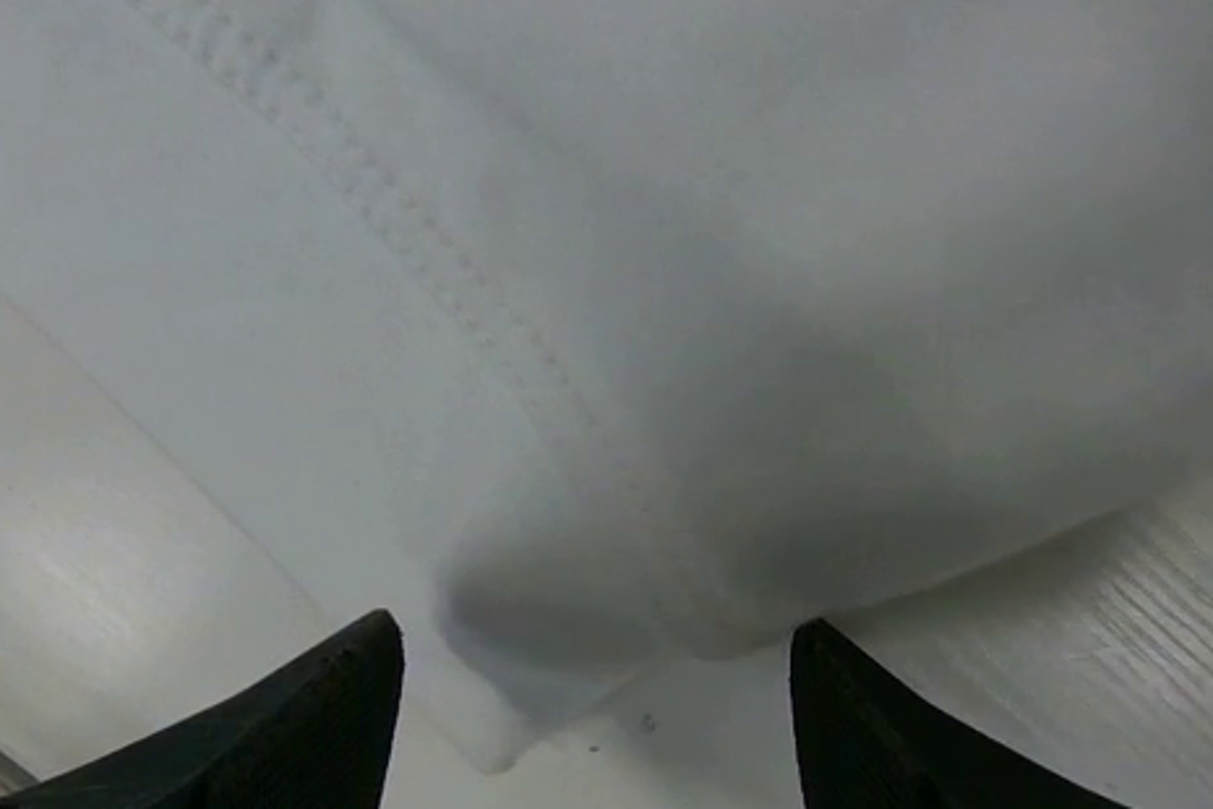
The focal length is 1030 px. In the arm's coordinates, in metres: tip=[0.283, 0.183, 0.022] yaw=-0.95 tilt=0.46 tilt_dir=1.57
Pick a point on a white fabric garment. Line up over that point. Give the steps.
White fabric garment: pixel (629, 277)
Going straight down, the gripper lands at: (622, 591)
Offset right in the image: about 0.002 m
Offset up in the image: about 0.051 m
Image right, in the arm's axes = (cos(yaw), sin(yaw)) = (cos(-0.95), sin(-0.95)) = (0.582, -0.813)
Image up, in the arm's axes = (-sin(yaw), cos(yaw)) = (0.813, 0.582)
Move = offset right * image right + offset up * image up = 0.002 * (0.582, -0.813) + 0.051 * (0.813, 0.582) = (0.043, 0.028) m
Target = tip + move = (0.283, 0.183) + (0.043, 0.028) = (0.326, 0.211) m
Distance to move = sqrt(0.043^2 + 0.028^2) = 0.051 m
Already lined up (within 0.02 m)? 0.051 >= 0.02, so no
